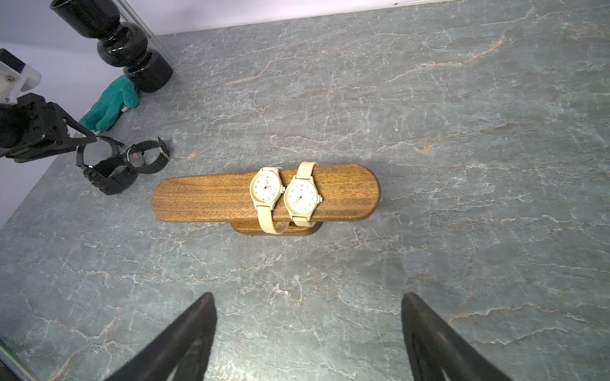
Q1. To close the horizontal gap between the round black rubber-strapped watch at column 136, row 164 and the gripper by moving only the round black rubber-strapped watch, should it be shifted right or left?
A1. Right.

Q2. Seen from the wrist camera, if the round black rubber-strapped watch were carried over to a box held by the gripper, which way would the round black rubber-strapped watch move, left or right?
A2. Right.

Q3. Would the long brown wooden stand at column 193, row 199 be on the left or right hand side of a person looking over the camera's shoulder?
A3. Left.

